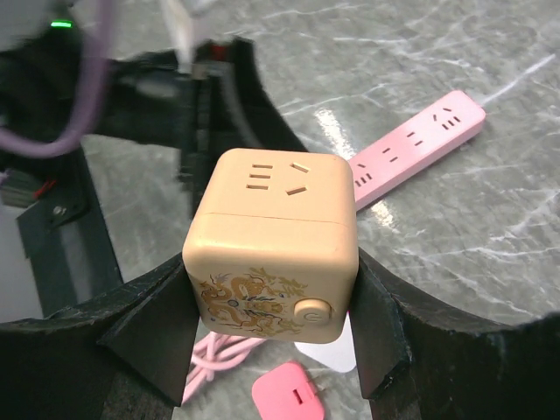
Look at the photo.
Suppose the picture is shown in a mirror. Does the long pale-pink power strip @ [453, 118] then appear on the right? Answer in JSON. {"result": "no"}
In image pixel coordinates, with x growing rightward, does the long pale-pink power strip have a larger x value than the tan socket cube @ [271, 248]? Answer in JSON. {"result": "yes"}
If y coordinates were measured upward from the bottom edge of the photo, which of the tan socket cube @ [271, 248] or the long pale-pink power strip would have the larger y? Answer in JSON. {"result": "the long pale-pink power strip"}
Applying a synthetic depth-of-field filter focused right near the lens, which would lose less detail, the long pale-pink power strip or the tan socket cube @ [271, 248]? Answer in JSON. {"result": "the tan socket cube"}
If a horizontal line sweeps up the photo from its bottom edge, which would it touch first, the tan socket cube @ [271, 248] or the long pale-pink power strip? Answer in JSON. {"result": "the tan socket cube"}
